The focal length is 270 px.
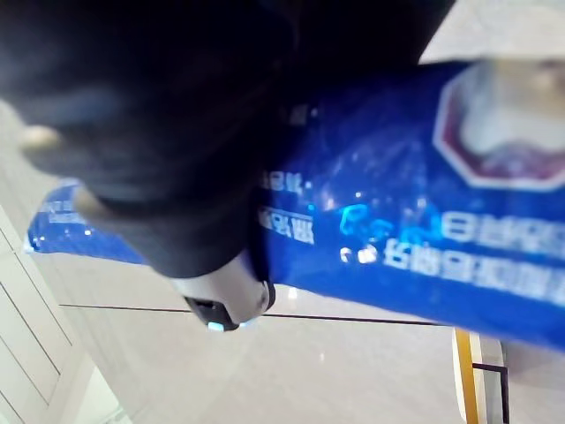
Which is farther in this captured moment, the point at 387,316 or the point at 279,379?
the point at 279,379

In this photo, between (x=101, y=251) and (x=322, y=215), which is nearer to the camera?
(x=322, y=215)

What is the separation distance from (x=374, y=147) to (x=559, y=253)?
1.49 inches

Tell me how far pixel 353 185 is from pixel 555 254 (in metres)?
0.038

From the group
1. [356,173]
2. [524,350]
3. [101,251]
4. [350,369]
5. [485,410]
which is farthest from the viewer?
[350,369]

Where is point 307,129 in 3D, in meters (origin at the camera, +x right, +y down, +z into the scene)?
(0.009, -0.024, 0.068)

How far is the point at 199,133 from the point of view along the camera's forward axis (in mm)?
57

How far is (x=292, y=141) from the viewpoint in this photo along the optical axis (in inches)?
2.75

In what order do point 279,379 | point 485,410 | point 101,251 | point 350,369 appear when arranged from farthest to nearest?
1. point 279,379
2. point 350,369
3. point 485,410
4. point 101,251

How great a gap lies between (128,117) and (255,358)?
66.2cm

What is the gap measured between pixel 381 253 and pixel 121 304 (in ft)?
2.866

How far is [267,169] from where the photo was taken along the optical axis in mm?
74

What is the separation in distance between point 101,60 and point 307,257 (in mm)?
61

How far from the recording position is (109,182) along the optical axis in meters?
0.062

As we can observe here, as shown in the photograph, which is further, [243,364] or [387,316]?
[243,364]

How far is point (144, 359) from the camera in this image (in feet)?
2.712

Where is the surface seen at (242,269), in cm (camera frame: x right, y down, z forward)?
(-1.0, 1.5, 8.6)

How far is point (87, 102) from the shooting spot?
48mm

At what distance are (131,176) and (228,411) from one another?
0.881 m

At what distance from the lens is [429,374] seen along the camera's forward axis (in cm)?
46.2

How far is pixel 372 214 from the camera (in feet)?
0.203

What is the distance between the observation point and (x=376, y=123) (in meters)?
0.060

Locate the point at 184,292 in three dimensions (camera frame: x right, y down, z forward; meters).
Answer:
(-0.029, 0.023, 0.089)
